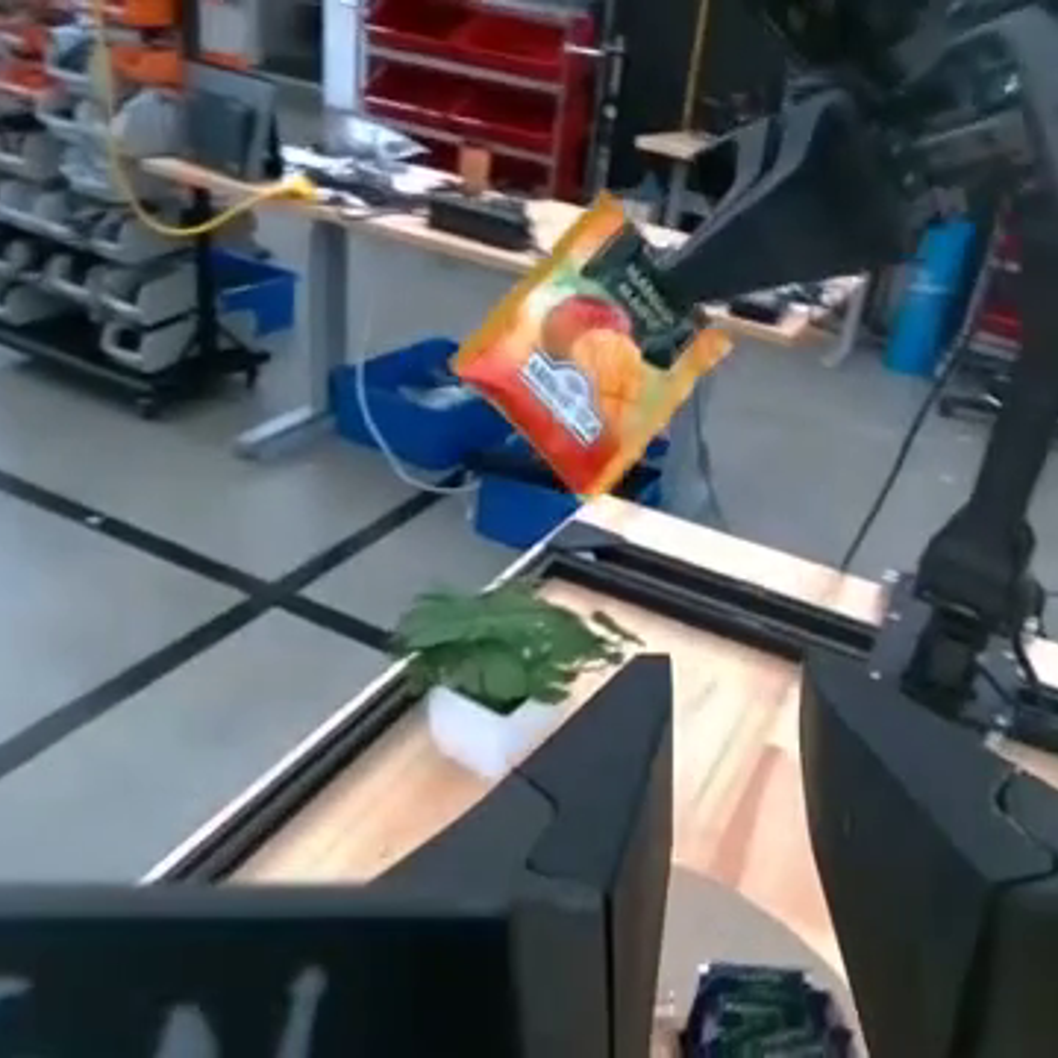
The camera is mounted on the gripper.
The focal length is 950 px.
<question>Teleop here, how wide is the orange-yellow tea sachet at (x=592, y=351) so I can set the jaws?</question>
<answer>approx. 6 cm</answer>
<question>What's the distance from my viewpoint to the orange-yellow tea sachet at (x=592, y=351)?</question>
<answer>approx. 30 cm</answer>
